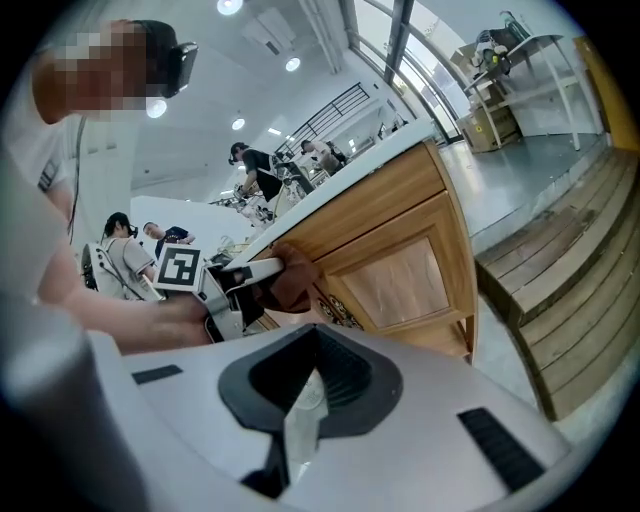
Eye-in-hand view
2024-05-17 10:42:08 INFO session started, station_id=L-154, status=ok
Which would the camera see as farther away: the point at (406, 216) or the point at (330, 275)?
point at (330, 275)

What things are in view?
Several people, hand-held grippers, a wooden cabinet with a pale top, wooden steps, a white table, boxes and ceiling lights are in view.

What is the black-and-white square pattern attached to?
A hand-held gripper

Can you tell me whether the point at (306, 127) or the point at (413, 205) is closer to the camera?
point at (413, 205)

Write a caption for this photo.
A wide-angle gripper view of people working in a bright room beside a wooden cabinet.

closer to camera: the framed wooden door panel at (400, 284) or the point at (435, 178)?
point at (435, 178)

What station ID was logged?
The logged station ID was L-154.

